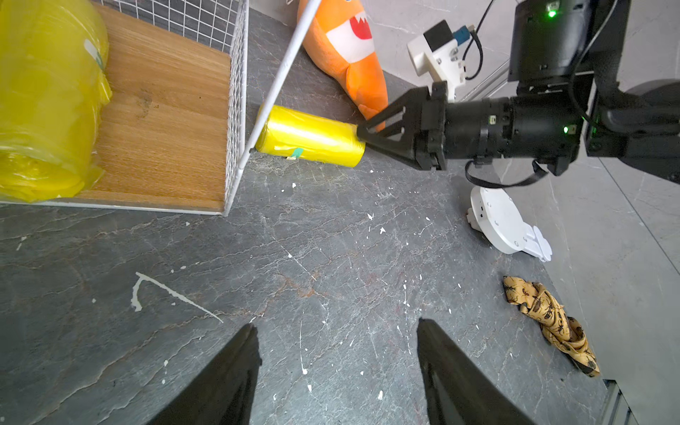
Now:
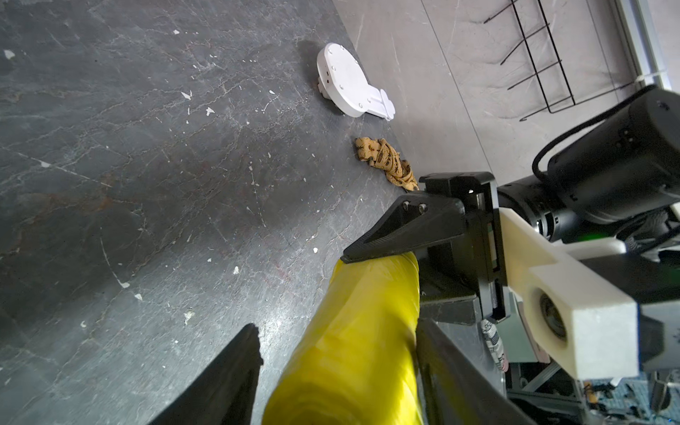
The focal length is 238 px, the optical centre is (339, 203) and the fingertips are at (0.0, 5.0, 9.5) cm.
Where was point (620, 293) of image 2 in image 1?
out of view
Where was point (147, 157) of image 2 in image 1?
[339, 261]
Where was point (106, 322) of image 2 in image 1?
[287, 403]
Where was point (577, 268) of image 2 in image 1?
out of view
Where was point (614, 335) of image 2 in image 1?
out of view
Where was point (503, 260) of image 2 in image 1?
out of view
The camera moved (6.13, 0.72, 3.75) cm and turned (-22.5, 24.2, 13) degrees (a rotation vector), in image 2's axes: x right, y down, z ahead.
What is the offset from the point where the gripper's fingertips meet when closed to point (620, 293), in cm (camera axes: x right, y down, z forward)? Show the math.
Match in image 1: out of view, so can't triangulate
Depth by eye ≈ 7.7 cm
Right of the camera = (x - centre x) · depth / focal length = (620 - 339) · 7.7 / 238 = 9.1 cm
Down from the camera = (y - centre y) · depth / focal length = (293 - 203) · 7.7 / 238 = 2.9 cm
From the fingertips = (right, down, depth) - fingertips = (9.1, 2.9, 7.7) - (0.0, 5.0, 9.5) = (9.1, -2.1, -1.8) cm
Between the fingers? no
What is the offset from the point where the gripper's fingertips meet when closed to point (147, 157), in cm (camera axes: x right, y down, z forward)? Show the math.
Match in image 1: (339, 261)
Lens distortion: small
Without the rotation = (339, 261) rotated by (22.5, -24.2, -13) degrees = (236, 177)
Shift in x = 236 - 147 = 89 px
Pixels from centre = 236 - 339 = -103 px
Depth = (focal length · move right - pixels from centre · move ahead) / shift = (238 · 6.13 - (-103) · 3.75) / 89 = (1458.94 - (-386.25)) / 89 = 1845.19 / 89 = 20.7 cm
Right of the camera ≈ -16.7 cm
Down from the camera ≈ -3.8 cm
From the fingertips = (right, down, depth) - fingertips = (-16.7, -3.8, 20.7) - (0.0, 5.0, 9.5) = (-16.7, -8.8, 11.2) cm
Between the fingers? no
